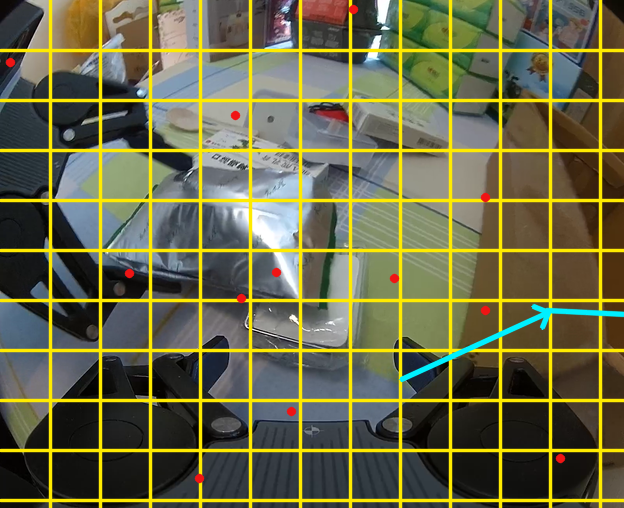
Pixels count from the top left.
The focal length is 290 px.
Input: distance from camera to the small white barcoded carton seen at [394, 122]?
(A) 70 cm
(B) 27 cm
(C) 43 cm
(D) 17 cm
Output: B
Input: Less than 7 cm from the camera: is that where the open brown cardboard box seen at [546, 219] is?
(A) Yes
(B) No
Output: B
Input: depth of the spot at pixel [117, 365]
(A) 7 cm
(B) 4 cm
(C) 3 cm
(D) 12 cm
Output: A
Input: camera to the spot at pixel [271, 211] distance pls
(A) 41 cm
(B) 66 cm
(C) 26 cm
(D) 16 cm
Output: D
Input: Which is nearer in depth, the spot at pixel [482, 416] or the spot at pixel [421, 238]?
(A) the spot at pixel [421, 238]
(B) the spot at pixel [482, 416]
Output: B
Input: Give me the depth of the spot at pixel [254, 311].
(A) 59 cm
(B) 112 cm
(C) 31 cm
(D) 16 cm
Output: D
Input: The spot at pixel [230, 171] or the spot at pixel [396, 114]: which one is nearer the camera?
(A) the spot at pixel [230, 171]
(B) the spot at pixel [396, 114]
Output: A
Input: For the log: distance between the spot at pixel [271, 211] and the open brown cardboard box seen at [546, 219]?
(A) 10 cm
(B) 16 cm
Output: B
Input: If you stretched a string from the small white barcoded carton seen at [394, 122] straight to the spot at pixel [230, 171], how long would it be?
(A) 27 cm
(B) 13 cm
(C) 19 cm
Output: C
